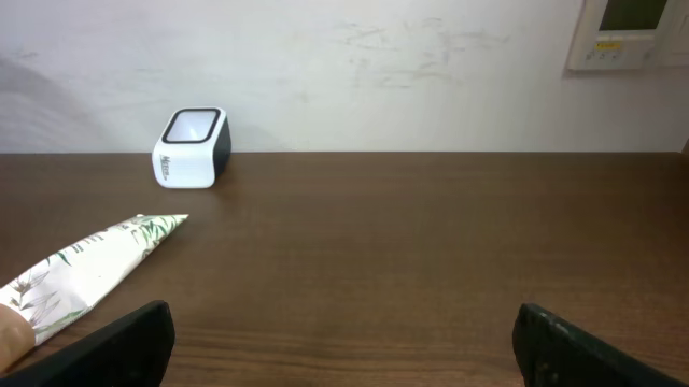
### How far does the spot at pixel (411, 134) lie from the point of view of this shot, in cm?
I'd estimate 62.4 centimetres.

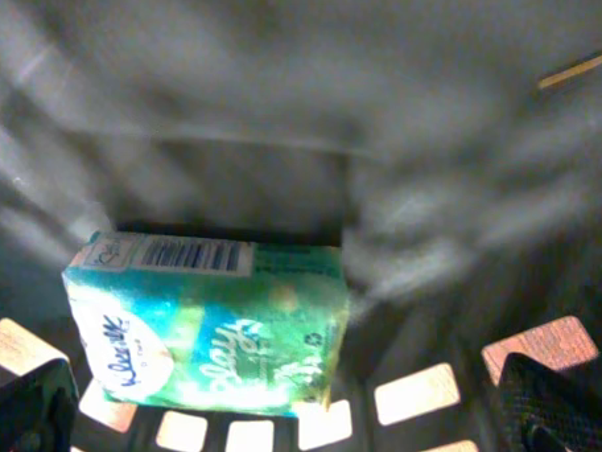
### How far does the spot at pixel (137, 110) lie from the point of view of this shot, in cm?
I'd estimate 12.0 centimetres.

